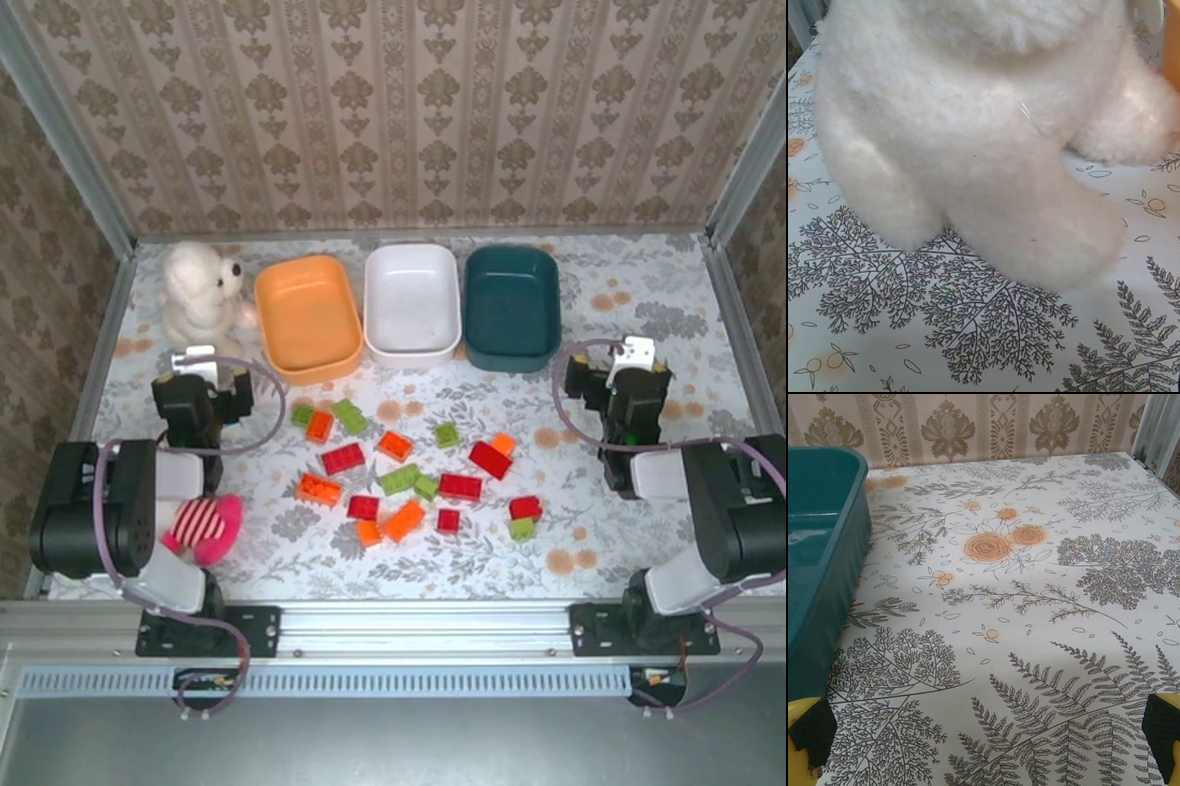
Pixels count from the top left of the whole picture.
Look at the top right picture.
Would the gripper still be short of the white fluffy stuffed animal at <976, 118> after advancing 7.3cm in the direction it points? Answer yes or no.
no
